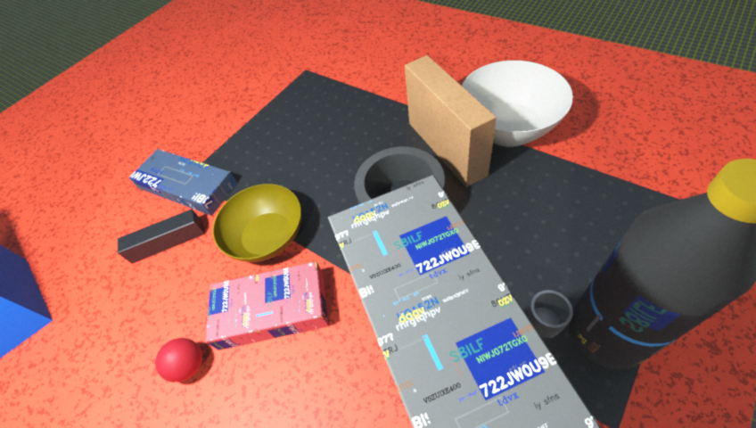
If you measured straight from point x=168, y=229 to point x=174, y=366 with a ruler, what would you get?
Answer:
6.6 inches
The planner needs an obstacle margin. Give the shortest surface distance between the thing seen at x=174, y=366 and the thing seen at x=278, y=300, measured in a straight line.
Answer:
0.4 inches
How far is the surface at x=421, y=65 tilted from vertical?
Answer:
90 degrees
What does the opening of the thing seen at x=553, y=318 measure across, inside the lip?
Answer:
1.2 inches
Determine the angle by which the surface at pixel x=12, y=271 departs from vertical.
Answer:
0 degrees
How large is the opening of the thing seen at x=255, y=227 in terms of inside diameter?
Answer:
3.8 inches
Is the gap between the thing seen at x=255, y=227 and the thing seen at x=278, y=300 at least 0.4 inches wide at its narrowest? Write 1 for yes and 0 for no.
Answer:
1
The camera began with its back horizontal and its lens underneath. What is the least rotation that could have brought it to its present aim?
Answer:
36 degrees
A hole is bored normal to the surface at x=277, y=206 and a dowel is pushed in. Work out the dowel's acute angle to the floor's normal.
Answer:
40 degrees
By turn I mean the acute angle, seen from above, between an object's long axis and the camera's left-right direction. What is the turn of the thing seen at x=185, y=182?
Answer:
25 degrees
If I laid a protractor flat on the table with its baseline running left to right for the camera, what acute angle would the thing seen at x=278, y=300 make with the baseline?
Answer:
10 degrees
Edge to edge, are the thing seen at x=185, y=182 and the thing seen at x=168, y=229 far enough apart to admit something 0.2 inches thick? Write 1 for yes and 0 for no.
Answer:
1
